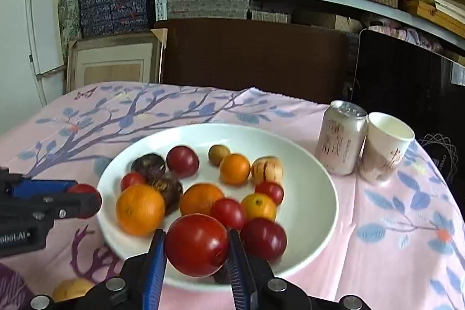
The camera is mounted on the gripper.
For someone standing behind the camera and facing the same way, is the paper cup to their right or left of the red tomato at (196, 244)? Return JSON.
Answer: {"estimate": "right"}
Scanning the photo from top to bottom, do you reach the paper cup after the red tomato at (196, 244)? Return JSON.
Answer: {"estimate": "no"}
Suppose the image is rotated so its right edge becomes the top edge. Would the red tomato at (196, 244) be below or above the paper cup? Return JSON.
Answer: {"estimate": "below"}
After exchanging the positions of the red tomato at (196, 244) and the paper cup, would the camera see the paper cup as the nearer of the two? Return JSON.
Answer: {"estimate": "yes"}
